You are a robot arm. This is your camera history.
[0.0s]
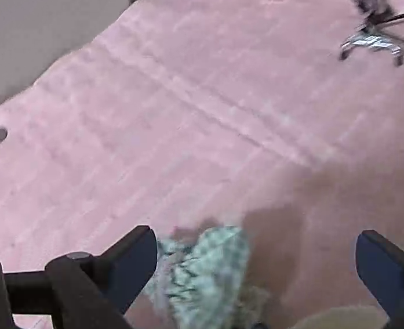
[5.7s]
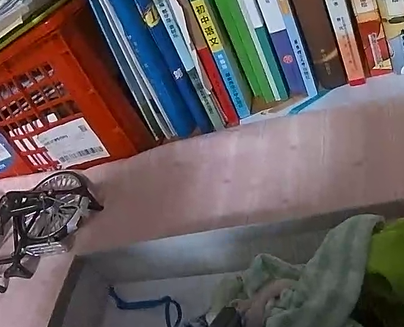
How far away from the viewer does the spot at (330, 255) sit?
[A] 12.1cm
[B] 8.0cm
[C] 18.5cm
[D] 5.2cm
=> A
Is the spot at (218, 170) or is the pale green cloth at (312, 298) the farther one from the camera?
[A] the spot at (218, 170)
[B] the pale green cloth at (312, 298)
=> A
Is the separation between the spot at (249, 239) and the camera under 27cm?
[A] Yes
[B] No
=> A
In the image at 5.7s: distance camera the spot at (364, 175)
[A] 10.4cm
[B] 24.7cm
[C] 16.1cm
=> B
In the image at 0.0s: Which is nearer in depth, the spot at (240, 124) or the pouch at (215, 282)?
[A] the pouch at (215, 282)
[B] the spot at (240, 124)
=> A
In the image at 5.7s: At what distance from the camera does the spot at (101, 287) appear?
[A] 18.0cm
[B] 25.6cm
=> B
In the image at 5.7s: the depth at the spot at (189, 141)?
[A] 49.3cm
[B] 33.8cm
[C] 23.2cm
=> B
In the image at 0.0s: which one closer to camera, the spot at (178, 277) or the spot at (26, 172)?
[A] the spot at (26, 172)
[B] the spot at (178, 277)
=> B
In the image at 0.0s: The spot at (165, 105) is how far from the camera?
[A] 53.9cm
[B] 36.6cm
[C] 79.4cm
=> B
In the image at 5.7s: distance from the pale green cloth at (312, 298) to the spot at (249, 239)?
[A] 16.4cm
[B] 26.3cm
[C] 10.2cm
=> C
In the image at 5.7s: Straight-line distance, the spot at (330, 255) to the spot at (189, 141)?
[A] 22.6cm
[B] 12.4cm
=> A
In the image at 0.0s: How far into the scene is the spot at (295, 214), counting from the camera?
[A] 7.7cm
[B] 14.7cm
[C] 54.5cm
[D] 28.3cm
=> D
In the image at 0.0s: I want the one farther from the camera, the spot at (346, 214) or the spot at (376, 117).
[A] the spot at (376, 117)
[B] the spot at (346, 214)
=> A
